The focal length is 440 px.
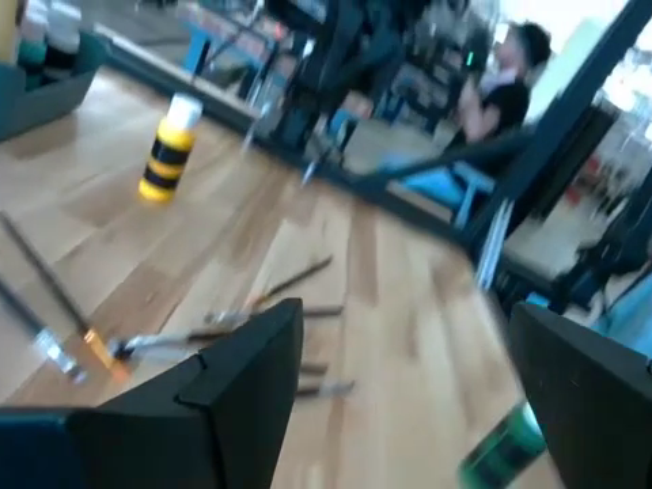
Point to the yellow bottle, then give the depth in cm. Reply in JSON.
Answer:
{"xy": [170, 146], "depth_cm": 42.4}

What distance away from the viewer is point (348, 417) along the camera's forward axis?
1.071 ft

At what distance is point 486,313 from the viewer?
600 mm

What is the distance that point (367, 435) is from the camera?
32.0 cm

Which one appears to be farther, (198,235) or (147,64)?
(147,64)

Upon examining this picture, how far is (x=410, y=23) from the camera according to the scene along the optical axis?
1.184ft

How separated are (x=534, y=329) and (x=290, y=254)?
0.406 metres

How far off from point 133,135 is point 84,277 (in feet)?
0.910

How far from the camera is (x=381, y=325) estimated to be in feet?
1.482

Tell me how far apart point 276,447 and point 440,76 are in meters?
0.353

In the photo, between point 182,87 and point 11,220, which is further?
point 182,87

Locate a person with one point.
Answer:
(505, 84)

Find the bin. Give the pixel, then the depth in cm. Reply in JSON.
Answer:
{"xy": [10, 95], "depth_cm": 38.1}

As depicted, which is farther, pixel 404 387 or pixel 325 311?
pixel 325 311

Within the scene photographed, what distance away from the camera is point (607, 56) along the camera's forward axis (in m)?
0.603

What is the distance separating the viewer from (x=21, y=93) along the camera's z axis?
38.8 cm

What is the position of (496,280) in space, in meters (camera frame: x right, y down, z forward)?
(0.315, 0.066, 0.786)

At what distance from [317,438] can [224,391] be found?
0.853 feet

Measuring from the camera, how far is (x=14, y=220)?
34.0 centimetres

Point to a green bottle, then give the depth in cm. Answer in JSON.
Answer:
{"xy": [505, 448], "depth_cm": 29.7}

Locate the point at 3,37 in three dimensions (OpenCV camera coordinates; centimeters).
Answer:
(-25.0, -16.2, 36.6)
